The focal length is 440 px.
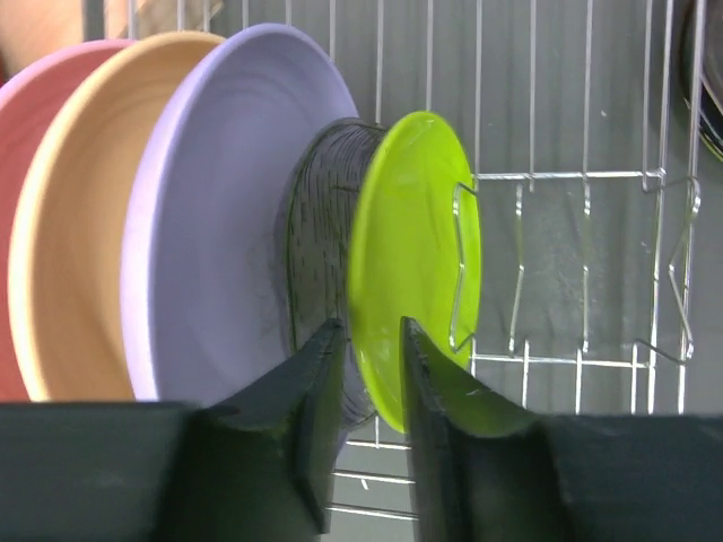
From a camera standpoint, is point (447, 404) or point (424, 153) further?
point (424, 153)

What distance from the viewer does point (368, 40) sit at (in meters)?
0.294

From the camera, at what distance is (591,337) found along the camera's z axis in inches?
10.80

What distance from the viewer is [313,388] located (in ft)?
0.286

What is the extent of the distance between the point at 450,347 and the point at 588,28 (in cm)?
21.5

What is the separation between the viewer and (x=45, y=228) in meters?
0.116

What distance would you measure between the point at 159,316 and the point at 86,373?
0.039 meters

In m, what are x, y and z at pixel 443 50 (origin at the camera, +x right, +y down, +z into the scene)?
(0.049, -0.144, 0.285)

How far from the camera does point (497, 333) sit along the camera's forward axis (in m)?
0.286

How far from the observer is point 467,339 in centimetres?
22.4

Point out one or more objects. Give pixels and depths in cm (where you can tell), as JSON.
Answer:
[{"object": "dark plate", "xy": [322, 226]}, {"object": "orange-tan plate", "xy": [92, 226], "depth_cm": 13.2}, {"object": "lime green plate", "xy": [412, 250], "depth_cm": 18.1}, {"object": "lavender plate", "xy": [227, 216], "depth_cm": 14.2}, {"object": "pink plate", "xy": [14, 145], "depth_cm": 13.2}, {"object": "dish rack", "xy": [588, 174], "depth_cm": 27.0}]

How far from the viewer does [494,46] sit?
0.912 ft

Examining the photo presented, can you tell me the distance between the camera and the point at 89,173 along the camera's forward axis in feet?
0.421

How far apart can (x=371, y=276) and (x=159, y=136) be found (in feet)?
0.261

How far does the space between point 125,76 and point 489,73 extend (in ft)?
0.722

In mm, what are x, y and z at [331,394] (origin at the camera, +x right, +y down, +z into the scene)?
(-9, 30, 109)

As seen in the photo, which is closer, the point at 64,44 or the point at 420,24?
the point at 420,24

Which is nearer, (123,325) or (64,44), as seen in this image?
(123,325)
